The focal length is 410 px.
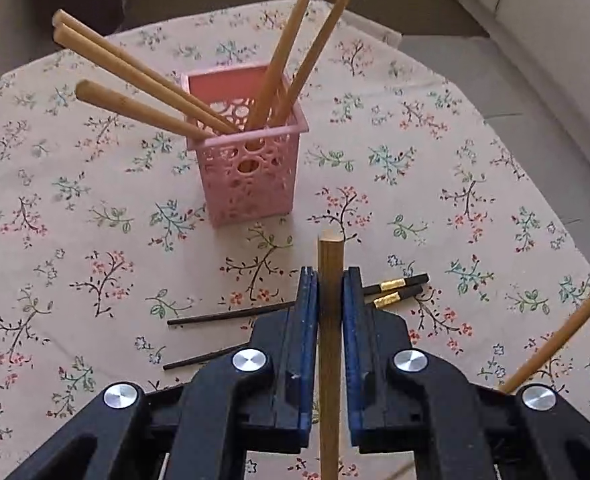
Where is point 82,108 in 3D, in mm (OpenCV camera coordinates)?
(-228, -129, 381)

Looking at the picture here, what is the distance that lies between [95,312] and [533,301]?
1.157 ft

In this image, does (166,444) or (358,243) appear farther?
(358,243)

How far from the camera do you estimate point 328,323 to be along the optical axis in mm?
121

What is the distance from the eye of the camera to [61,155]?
353 millimetres

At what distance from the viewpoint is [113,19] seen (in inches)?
33.43

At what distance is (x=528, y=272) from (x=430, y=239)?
3.82 inches

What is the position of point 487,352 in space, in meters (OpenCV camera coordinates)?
(0.145, 0.092, 0.288)

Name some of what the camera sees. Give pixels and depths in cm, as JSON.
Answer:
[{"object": "wooden chopstick", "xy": [330, 385], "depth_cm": 13.8}, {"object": "pink perforated holder", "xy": [250, 170], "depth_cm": 28.4}, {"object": "floral cloth", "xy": [66, 251], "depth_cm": 30.6}]

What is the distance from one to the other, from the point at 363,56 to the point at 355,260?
10.43 inches

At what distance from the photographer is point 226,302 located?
0.300 m

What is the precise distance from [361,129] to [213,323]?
0.770 feet

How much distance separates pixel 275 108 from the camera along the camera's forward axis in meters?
0.283

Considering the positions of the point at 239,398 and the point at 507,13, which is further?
the point at 507,13

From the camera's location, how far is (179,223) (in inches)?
12.95

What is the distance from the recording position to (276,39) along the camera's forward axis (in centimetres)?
44.8

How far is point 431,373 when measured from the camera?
77 mm

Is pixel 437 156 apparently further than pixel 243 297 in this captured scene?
Yes
